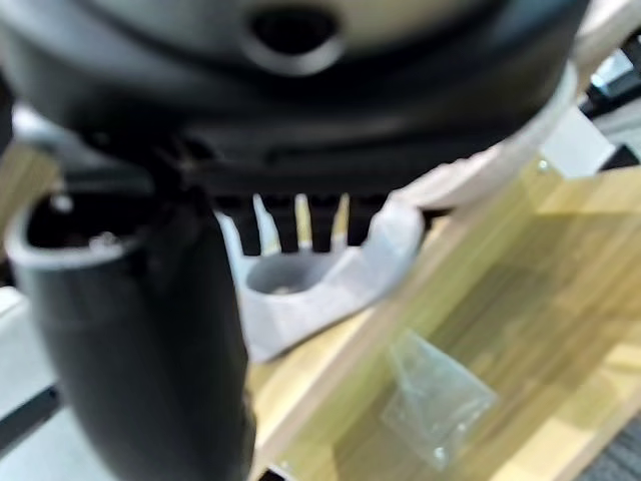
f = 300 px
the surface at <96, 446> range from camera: 7.2 cm.
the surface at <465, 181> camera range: 14.1 cm.
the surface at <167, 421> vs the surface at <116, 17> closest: The surface at <116, 17>.
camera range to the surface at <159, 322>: 6.2 cm.
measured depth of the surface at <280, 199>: 9.6 cm.
